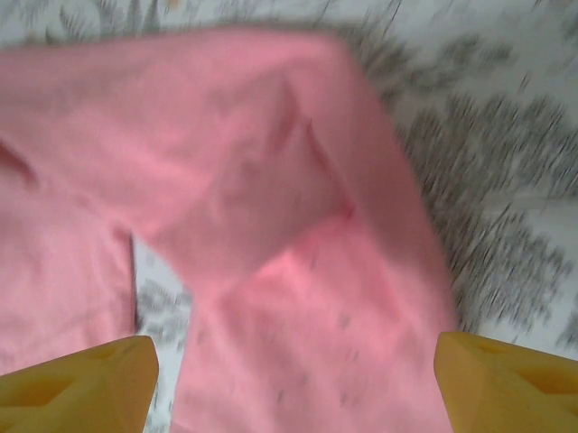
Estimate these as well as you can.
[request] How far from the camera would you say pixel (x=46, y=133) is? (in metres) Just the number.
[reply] 0.217
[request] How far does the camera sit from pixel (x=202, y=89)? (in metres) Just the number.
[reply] 0.194
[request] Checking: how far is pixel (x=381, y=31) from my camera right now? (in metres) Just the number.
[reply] 0.178
